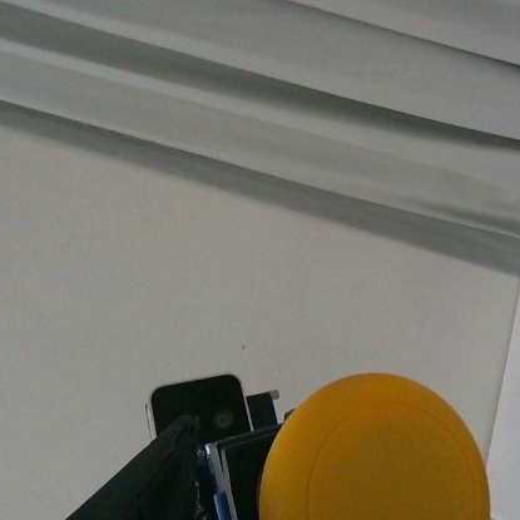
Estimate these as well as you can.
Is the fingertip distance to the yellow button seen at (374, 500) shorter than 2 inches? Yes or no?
yes
